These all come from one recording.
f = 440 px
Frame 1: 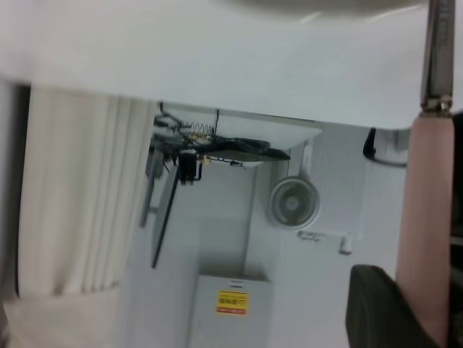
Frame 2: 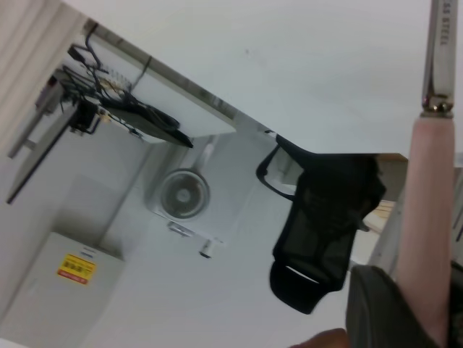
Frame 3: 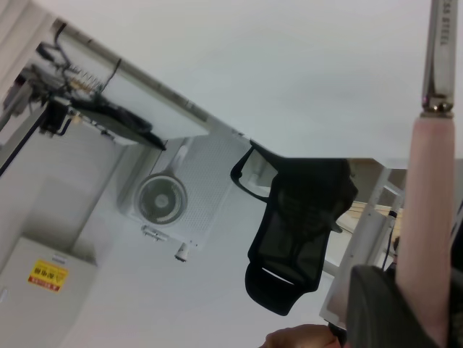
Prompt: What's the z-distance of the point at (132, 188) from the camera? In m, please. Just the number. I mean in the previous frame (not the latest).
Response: 2.22

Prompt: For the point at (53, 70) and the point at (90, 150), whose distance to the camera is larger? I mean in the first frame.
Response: point at (90, 150)

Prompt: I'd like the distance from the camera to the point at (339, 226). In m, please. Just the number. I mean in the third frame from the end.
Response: 2.14

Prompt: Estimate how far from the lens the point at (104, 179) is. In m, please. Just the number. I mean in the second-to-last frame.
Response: 2.21

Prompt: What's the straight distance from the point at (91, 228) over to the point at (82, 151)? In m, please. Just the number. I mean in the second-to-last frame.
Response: 0.39

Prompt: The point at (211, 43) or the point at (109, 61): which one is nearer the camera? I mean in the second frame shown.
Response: point at (211, 43)

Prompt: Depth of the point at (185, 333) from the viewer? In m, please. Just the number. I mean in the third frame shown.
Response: 2.36

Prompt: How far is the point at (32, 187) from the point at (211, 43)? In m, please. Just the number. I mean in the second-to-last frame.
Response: 1.92

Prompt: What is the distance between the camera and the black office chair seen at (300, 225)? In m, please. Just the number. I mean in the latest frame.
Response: 1.93

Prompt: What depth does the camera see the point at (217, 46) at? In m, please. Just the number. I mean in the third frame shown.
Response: 0.41

